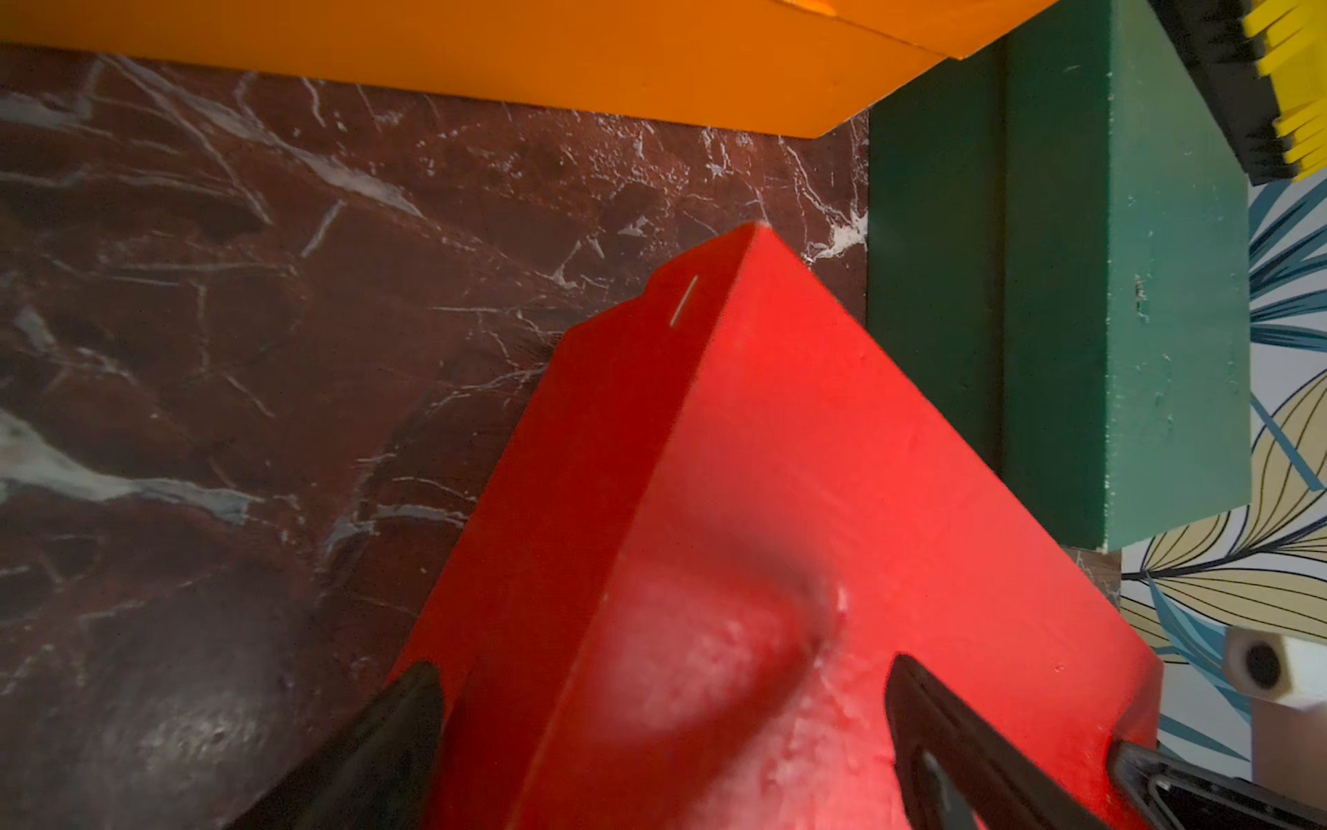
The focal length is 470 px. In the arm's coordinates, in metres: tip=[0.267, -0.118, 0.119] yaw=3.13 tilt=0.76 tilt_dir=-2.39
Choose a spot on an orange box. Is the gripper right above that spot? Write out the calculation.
Orange box: at (739, 64)
Where the gripper would land: (663, 676)
Gap right in the picture: about 0.074 m
Gap up in the picture: about 0.183 m
Picture right, in the arm's axes = (cos(yaw), sin(yaw)) = (cos(3.13), sin(3.13)) = (-1.000, 0.012)
Picture up, in the arm's axes = (-sin(yaw), cos(yaw)) = (-0.012, -1.000)
Move = gap right * picture right + gap up * picture up = 0.074 * (-1.000, 0.012) + 0.183 * (-0.012, -1.000) = (-0.076, -0.182) m
Goal = tip + move = (0.267, -0.118) + (-0.076, -0.182) = (0.191, -0.300) m
Distance to move = sqrt((-0.076)^2 + (-0.182)^2) = 0.197 m
Lined up (within 0.02 m)? 0.197 >= 0.02, so no
